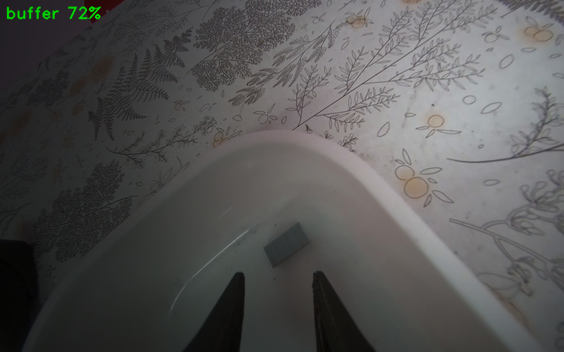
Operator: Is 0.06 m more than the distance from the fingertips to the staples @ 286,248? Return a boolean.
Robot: true
